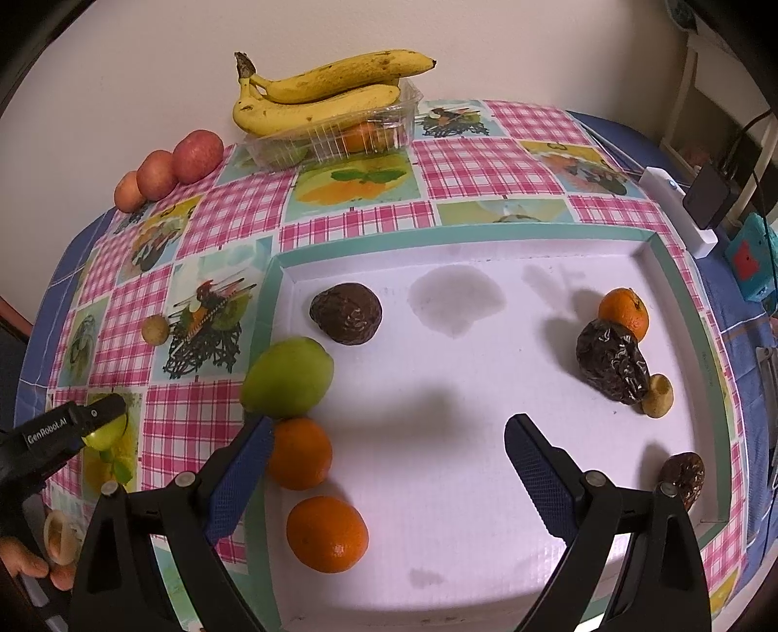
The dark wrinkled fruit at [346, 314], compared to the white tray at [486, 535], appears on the left side in the image.
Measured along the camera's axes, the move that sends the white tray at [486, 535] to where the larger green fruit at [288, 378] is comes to 9.2 cm to the left, 7.8 cm up and 1.1 cm forward.
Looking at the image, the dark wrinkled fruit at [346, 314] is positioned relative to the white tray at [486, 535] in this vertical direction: up.
